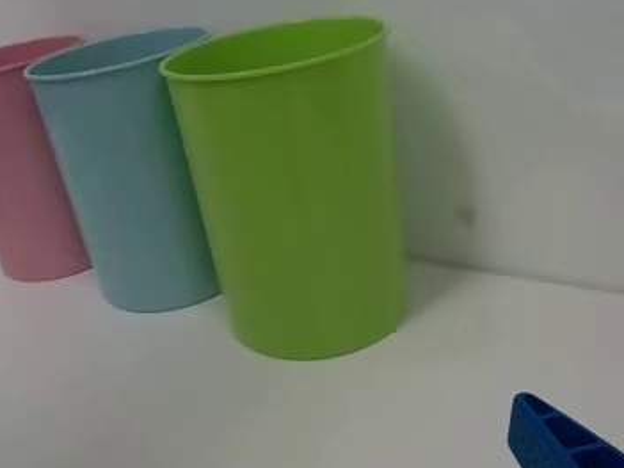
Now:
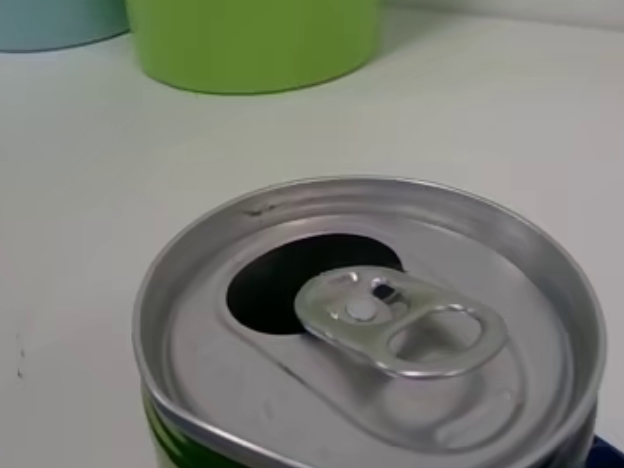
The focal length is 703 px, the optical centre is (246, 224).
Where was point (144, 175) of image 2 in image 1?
[234, 436]
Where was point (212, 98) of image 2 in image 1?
[282, 362]
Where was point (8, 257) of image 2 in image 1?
out of view
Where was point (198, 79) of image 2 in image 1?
[272, 348]
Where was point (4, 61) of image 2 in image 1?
[135, 320]
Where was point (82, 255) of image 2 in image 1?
out of view
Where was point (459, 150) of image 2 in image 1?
[450, 416]
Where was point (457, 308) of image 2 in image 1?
out of view
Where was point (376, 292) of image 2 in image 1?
out of view
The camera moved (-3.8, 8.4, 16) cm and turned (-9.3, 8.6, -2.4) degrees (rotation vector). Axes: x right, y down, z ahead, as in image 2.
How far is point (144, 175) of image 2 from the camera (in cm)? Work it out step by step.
Match in image 1: (234, 436)
Lens distortion: small
Without the rotation = (234, 436) rotated by (9.3, -8.6, 2.4) degrees = (123, 315)
Shift in y = 315 - 175 = 140 px
Pixels from centre = 315 - 224 = 91 px
Depth = (focal length * move down - pixels from centre * move ahead) / shift = (703 * 8.4 - 91 * 16) / 140 = (5905.2 - 1456) / 140 = 4449.2 / 140 = 31.8 cm
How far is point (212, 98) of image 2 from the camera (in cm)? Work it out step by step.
Match in image 1: (282, 362)
Lens distortion: small
Without the rotation = (282, 362) rotated by (9.3, -8.6, 2.4) degrees = (173, 245)
Shift in y = 245 - 98 = 147 px
Pixels from centre = 245 - 224 = 21 px
Depth = (focal length * move down - pixels from centre * move ahead) / shift = (703 * 8.4 - 21 * 16) / 147 = (5905.2 - 336) / 147 = 5569.2 / 147 = 37.9 cm
